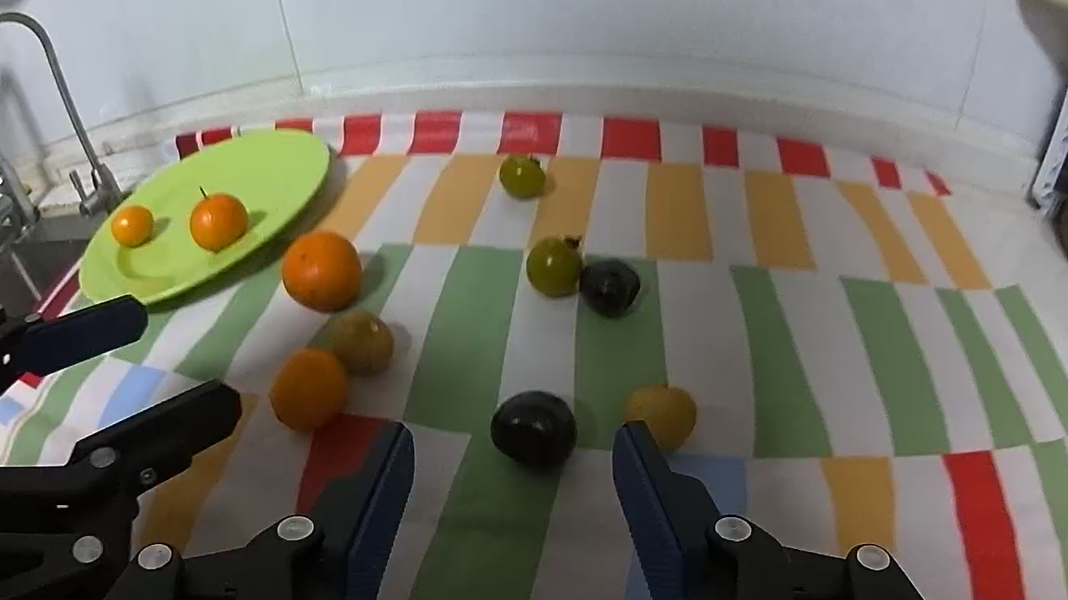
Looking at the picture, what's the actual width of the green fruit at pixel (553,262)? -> Roughly 2.6 centimetres.
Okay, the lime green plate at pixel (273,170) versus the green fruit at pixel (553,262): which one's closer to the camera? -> The green fruit, it seems.
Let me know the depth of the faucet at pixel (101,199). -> I'd say 36.5 centimetres.
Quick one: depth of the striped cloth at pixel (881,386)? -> 18.3 centimetres or so.
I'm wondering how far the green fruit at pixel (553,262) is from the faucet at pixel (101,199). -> They're about 45.7 centimetres apart.
